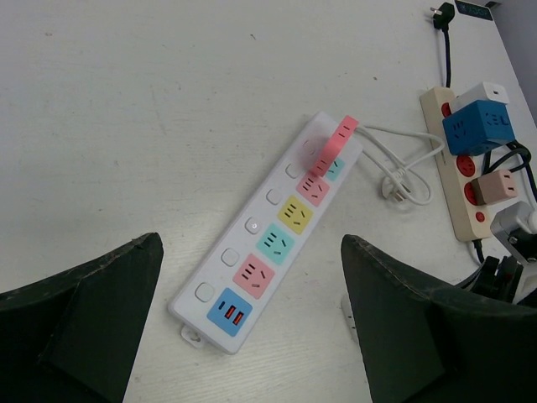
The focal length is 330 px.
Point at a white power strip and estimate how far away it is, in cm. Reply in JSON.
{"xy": [221, 302], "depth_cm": 31.3}
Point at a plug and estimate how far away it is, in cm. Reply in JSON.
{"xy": [445, 14], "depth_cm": 60.1}
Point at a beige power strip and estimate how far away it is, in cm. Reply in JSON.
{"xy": [471, 218], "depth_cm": 47.0}
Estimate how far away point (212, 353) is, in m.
0.33
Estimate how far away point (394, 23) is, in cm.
58.0
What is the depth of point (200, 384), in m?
0.32
